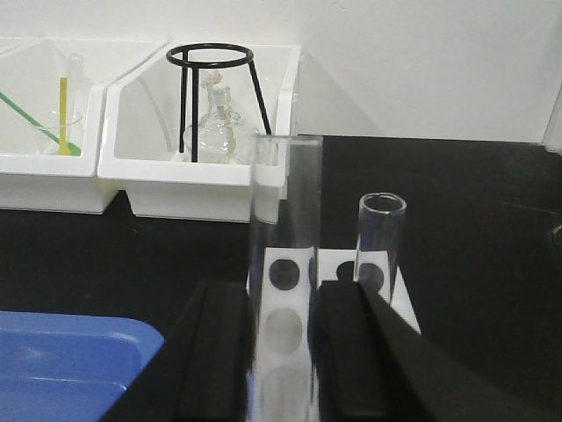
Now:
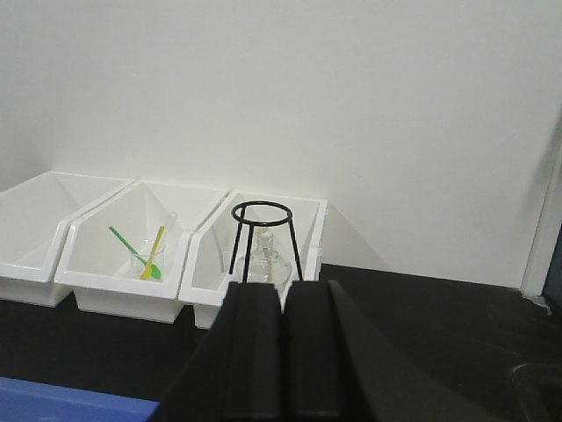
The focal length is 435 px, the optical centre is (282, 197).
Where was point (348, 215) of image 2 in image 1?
[329, 66]
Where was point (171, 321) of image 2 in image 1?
[99, 211]
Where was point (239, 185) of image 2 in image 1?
[181, 36]
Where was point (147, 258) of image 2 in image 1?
[58, 132]
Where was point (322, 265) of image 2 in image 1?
[299, 135]
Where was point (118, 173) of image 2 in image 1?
[14, 30]
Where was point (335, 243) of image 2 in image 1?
[314, 105]
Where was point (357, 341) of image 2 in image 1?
on the gripper
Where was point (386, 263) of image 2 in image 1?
[379, 126]
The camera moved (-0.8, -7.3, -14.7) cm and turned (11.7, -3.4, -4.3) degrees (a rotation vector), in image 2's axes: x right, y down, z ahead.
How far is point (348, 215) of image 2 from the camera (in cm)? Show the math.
Same point in image 1: (329, 66)
Lens distortion: small
Without the rotation = (329, 66) rotated by (-11.7, 3.4, 4.3) degrees = (359, 162)
Parallax in y = 162 - 215 = -53 px
Pixels from centre = 162 - 197 = -35 px
Depth = (focal length · move down - pixels from centre · move ahead) / parallax = (435 · (-7.3) - (-35) · (-14.7)) / (-53) = (-3175.5 - 514.5) / (-53) = -3690 / (-53) = 69.6 cm
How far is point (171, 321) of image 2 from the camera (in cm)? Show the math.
Same point in image 1: (99, 211)
Lens distortion: small
Without the rotation = (99, 211) rotated by (-11.7, 3.4, 4.3) degrees = (121, 287)
Parallax in x = 121 - 171 = -50 px
Pixels from centre = 121 - 282 = -161 px
Depth = (focal length · move right - pixels from centre · move ahead) / parallax = (435 · (-0.8) - (-161) · (-14.7)) / (-50) = (-348 - 2366.7) / (-50) = -2714.7 / (-50) = 54.3 cm
